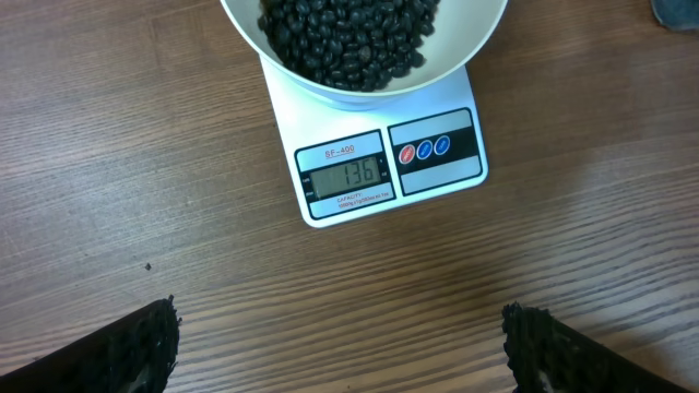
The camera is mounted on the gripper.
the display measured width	20 millimetres
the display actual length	50 millimetres
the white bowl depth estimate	221 millimetres
